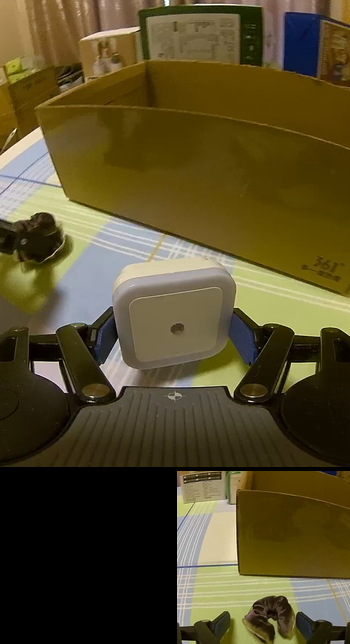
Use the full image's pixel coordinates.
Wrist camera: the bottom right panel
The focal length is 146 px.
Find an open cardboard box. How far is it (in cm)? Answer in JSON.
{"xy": [306, 539], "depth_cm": 16.3}
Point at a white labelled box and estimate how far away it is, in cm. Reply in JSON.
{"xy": [202, 486], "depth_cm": 31.9}
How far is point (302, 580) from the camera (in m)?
0.227
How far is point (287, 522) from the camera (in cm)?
14.5
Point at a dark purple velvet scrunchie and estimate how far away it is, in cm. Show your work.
Pixel: (279, 608)
Opposite edges: (248, 631), (293, 610)
Apparent size = sqrt((293 - 248)^2 + (631 - 610)^2) = 50 px
Actual size ≈ 5.3 cm
Distance from the camera = focal length * actual size / apparent size = 146 * 5.3 / 50 = 15.5 cm
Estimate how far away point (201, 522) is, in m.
0.292
